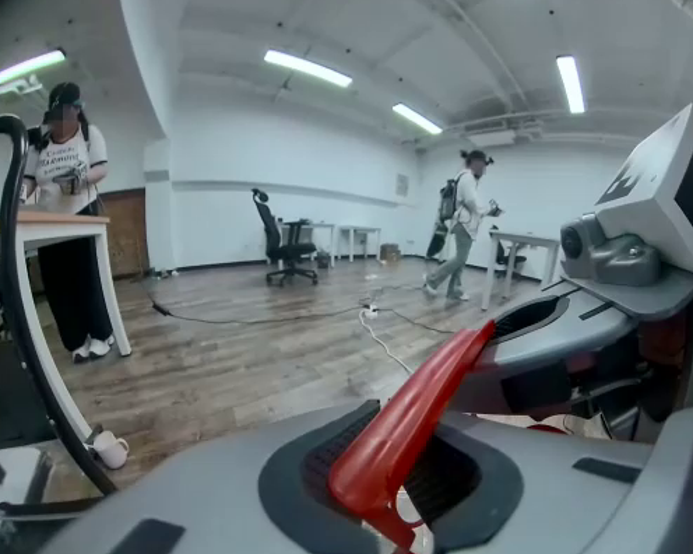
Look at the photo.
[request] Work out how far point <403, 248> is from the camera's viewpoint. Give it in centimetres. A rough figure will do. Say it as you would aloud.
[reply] six hundred eight centimetres
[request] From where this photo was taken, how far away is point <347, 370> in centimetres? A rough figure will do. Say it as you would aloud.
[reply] ninety-seven centimetres
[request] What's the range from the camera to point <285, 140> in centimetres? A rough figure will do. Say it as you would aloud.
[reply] three hundred seventy-five centimetres
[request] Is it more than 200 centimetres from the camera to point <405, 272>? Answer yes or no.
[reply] yes
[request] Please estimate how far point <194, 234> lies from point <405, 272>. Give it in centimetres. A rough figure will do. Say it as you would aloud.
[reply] three hundred eighty centimetres
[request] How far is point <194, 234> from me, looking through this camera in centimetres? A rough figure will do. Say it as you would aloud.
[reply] three hundred forty-one centimetres
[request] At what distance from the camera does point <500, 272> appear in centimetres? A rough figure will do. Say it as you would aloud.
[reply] three hundred ninety-eight centimetres
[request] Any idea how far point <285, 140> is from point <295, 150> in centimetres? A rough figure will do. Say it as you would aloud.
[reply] twenty-six centimetres
